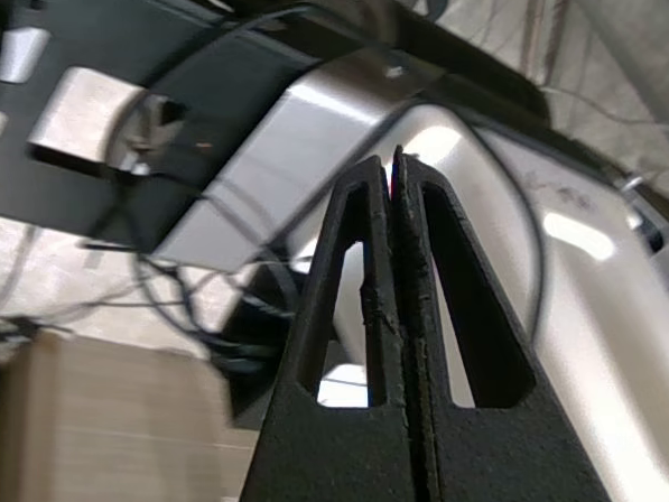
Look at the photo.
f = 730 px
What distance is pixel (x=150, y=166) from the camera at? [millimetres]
354 millimetres
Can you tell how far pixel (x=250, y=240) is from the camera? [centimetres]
41.1 centimetres
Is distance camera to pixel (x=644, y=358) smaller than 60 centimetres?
yes
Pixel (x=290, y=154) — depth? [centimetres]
36.1 centimetres
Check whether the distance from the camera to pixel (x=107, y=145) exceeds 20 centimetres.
yes
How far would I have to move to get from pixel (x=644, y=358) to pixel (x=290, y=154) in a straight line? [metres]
0.194 metres
